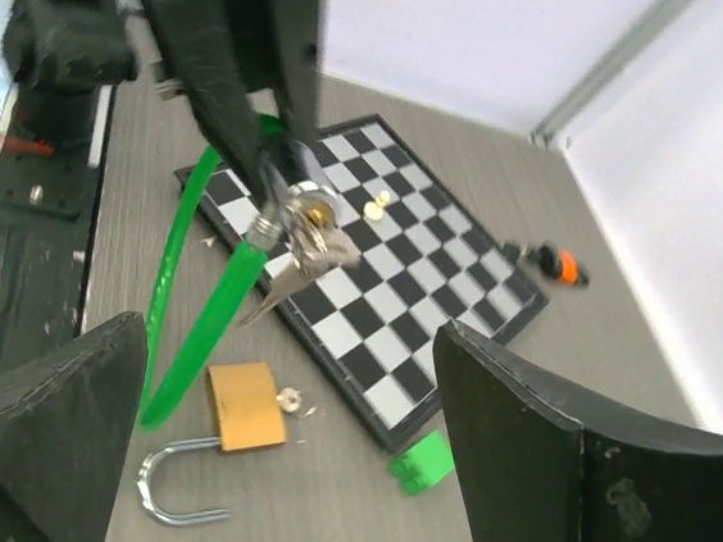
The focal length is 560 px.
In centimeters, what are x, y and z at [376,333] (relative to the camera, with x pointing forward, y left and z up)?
(50.3, -1.2, -5.6)

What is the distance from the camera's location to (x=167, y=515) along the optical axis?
35.3 centimetres

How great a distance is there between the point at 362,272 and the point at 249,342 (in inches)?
5.37

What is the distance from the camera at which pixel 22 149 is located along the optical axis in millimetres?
442

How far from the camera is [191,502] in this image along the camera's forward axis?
36.8cm

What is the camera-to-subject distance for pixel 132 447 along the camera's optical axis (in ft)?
1.207

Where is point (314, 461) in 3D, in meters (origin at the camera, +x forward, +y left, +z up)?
(0.429, 0.037, -0.148)

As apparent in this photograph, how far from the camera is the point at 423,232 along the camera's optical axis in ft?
2.026

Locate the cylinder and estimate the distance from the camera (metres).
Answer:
[305,219], 0.177 metres

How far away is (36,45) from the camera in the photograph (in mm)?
360

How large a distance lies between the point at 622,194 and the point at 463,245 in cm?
38.1

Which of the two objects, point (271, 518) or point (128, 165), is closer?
point (271, 518)

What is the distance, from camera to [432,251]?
0.606 meters

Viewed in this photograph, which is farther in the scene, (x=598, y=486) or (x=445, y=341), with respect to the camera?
(x=445, y=341)

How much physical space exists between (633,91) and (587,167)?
0.128 metres

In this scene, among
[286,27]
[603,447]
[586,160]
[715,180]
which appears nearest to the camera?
[603,447]

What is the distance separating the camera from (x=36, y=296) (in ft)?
1.276

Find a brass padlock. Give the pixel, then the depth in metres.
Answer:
[245,405], 0.409 metres

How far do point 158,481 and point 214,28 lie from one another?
0.992 feet
